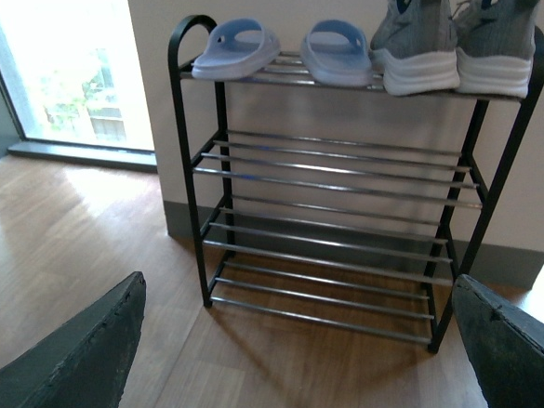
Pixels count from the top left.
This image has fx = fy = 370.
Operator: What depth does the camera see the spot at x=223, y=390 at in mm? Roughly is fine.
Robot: Around 735 millimeters.
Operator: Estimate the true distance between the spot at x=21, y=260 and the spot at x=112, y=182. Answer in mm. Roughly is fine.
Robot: Around 470 millimeters.
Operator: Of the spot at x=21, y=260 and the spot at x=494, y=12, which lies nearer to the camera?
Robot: The spot at x=494, y=12.
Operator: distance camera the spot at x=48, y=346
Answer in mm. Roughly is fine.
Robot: Around 70 millimeters.
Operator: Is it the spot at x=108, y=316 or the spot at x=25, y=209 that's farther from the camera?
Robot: The spot at x=25, y=209.
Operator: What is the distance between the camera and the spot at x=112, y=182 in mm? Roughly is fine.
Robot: Around 1480 millimeters.
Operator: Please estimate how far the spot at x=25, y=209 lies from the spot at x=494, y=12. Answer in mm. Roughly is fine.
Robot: Around 1482 millimeters.
